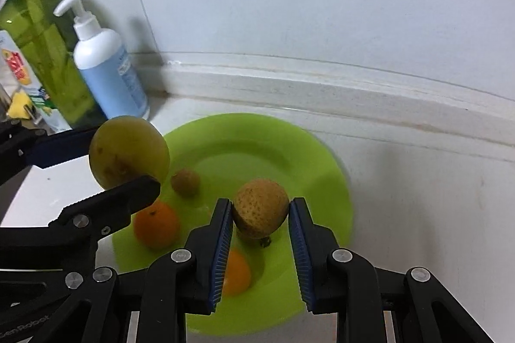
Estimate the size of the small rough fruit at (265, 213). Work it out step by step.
True span: about 2.5 cm
Edge pixels: (233, 197), (283, 222)
Apparent span = sqrt((283 - 233)^2 + (222 - 197)^2) = 56 px
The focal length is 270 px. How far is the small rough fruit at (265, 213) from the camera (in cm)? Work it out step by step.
Depth = focal length * true span / apparent span = 270 * 2.5 / 56 = 12.1 cm
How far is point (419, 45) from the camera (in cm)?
22.5
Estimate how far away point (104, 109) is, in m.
0.288
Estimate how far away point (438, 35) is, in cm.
20.8
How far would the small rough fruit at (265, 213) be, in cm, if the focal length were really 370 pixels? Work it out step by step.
Depth = focal length * true span / apparent span = 370 * 2.5 / 56 = 16.5 cm
